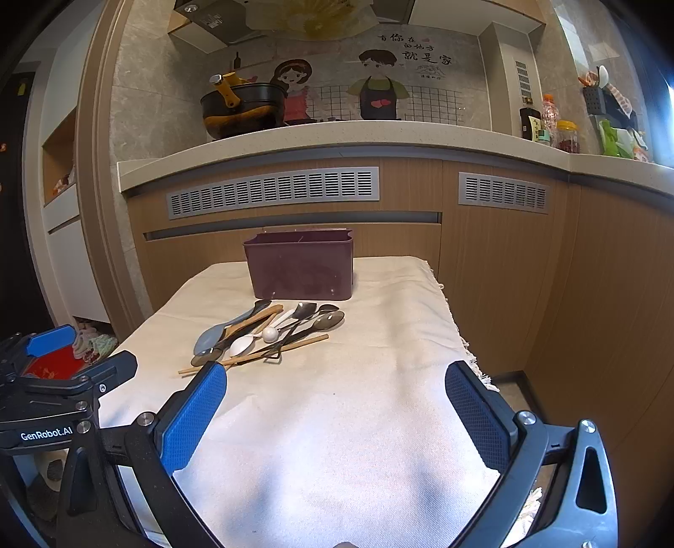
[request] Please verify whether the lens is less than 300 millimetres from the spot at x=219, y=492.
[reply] yes
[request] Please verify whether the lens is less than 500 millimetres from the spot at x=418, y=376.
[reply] yes
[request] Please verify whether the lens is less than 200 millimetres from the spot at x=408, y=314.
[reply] no
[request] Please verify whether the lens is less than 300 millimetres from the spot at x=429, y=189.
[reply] no
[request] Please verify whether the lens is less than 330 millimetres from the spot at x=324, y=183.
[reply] no
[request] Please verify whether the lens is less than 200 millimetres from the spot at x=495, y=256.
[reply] no
